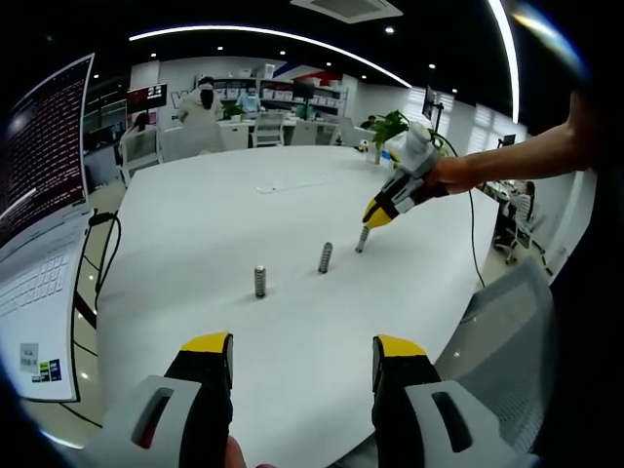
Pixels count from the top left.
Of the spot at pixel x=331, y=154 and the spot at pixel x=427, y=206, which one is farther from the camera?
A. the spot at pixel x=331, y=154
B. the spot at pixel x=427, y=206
A

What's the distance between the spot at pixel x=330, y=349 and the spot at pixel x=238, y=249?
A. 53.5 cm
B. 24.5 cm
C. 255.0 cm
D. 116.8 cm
B

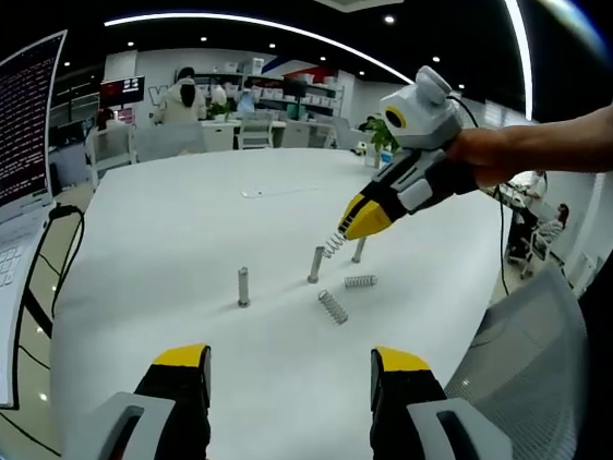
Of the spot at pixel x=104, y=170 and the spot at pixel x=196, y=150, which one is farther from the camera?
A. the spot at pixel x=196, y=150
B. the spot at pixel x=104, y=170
B

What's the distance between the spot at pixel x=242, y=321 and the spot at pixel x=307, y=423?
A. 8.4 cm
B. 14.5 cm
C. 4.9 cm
B

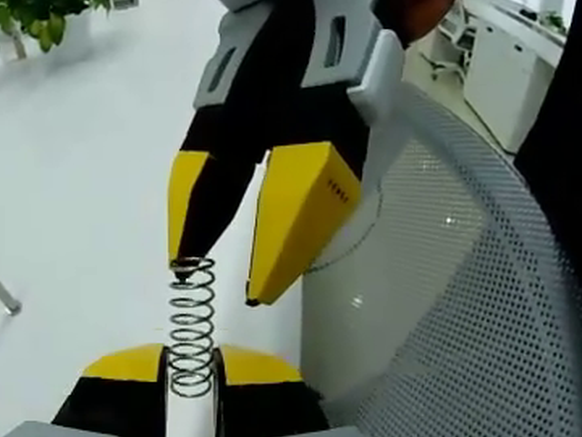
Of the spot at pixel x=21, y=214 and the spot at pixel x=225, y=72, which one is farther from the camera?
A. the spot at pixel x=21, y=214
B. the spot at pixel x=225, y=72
A

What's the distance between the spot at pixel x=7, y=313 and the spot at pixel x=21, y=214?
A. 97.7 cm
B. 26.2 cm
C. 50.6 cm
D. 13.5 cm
D

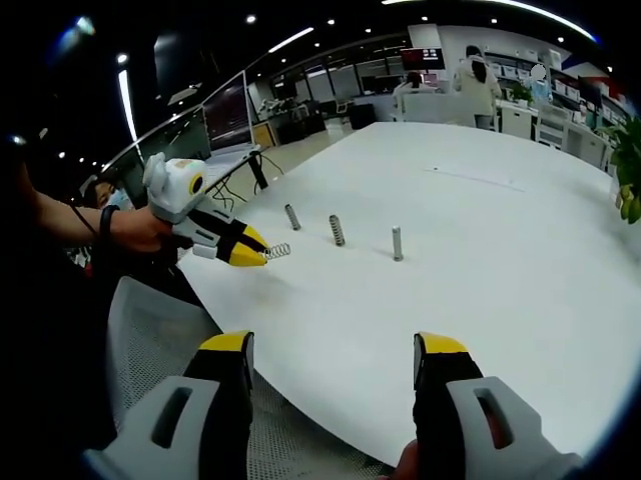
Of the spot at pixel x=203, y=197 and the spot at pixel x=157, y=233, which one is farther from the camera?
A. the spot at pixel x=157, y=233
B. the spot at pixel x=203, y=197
B

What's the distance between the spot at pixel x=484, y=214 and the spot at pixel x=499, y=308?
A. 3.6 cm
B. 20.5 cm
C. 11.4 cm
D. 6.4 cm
B

